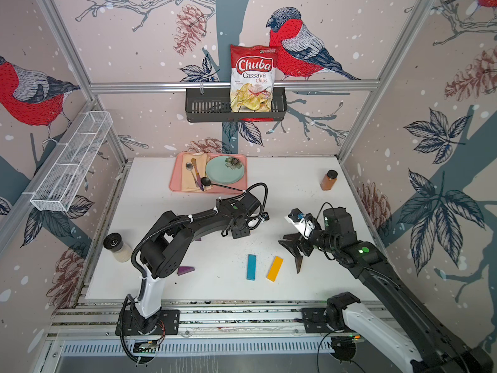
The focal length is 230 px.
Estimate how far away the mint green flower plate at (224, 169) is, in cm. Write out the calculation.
Physical size ≈ 19.9 cm
Edge pixels: (205, 169), (244, 169)
Size in pixels = 244 - 205 = 39 px
Distance from the camera = focal length * physical size / size in pixels = 230 * 19.9 / 39 = 117.4 cm
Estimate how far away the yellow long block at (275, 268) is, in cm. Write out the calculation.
Physical size ≈ 9.6 cm
Edge pixels: (270, 280), (280, 256)
Size in pixels = sqrt((280 - 270)^2 + (280 - 256)^2) = 26 px
Distance from the camera = focal length * physical size / size in pixels = 230 * 9.6 / 26 = 84.9 cm
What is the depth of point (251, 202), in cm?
74.1
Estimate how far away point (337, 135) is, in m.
1.172
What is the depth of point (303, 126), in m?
1.140
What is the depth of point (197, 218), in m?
0.572
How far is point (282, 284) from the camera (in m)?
0.830
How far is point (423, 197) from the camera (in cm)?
77.4
